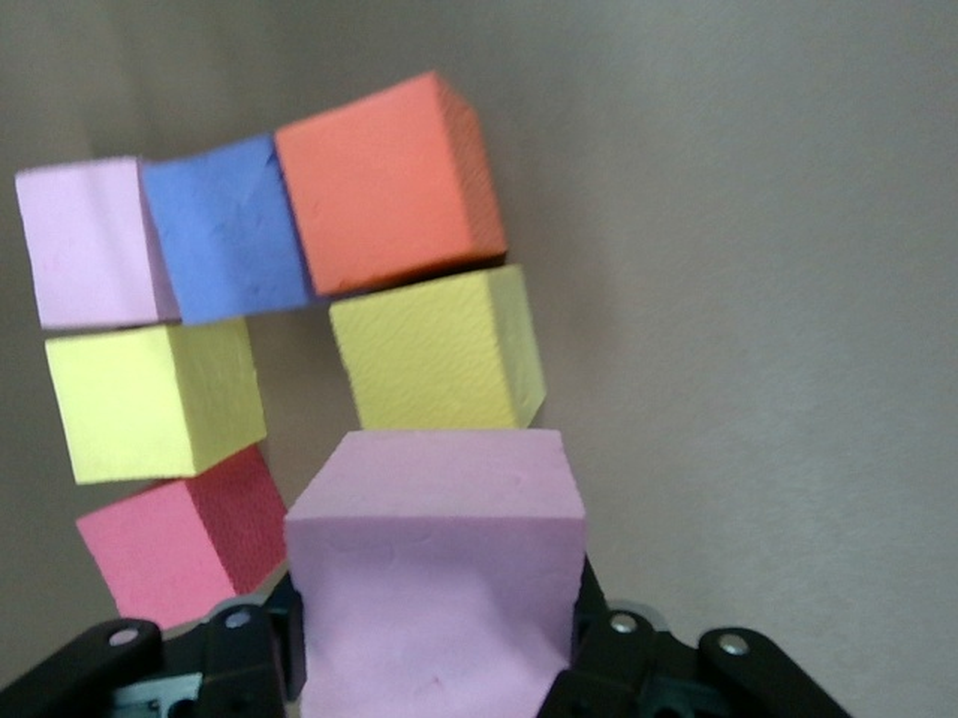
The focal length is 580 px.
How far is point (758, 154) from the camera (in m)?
0.219
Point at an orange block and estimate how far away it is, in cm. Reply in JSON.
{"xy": [386, 181], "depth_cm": 19.7}
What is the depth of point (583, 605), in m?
0.125
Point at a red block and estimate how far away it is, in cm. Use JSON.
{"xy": [178, 542], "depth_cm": 25.0}
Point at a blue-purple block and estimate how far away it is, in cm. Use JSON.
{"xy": [228, 228], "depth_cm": 21.8}
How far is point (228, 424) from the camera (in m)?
0.267
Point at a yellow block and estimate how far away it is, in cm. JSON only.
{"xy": [439, 346], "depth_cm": 20.1}
